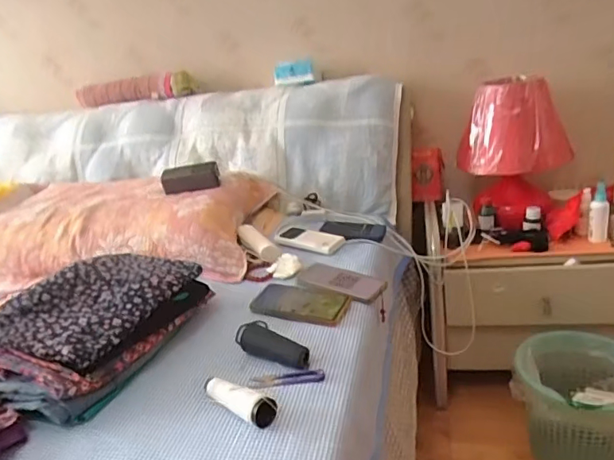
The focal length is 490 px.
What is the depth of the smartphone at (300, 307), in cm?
83.3
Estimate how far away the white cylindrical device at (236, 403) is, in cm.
59.9
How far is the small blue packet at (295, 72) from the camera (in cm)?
132.7
